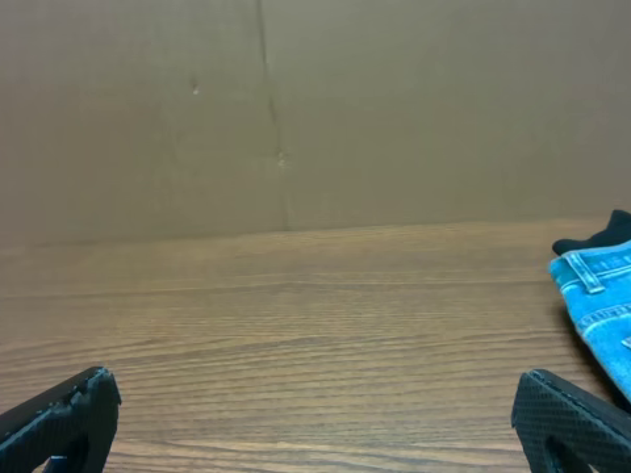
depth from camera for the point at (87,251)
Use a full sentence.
The point at (87,251) is at a depth of 65.0 centimeters.
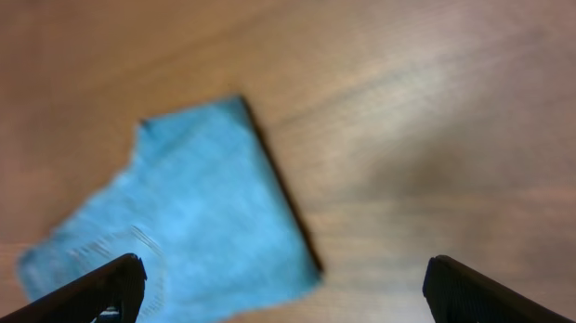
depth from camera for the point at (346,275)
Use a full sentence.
The point at (346,275) is at a depth of 30.6 centimeters.
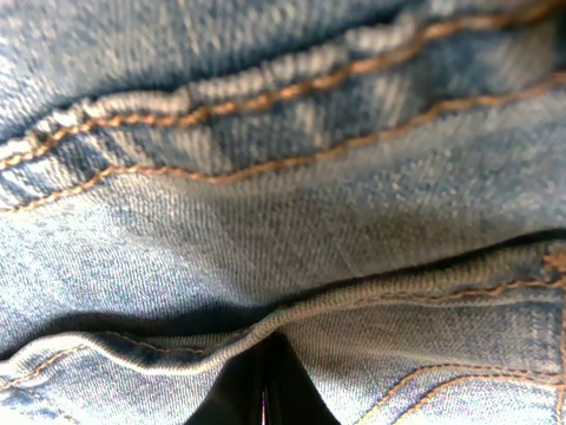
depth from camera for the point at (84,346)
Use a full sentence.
The point at (84,346) is at a depth of 9.5 centimeters.
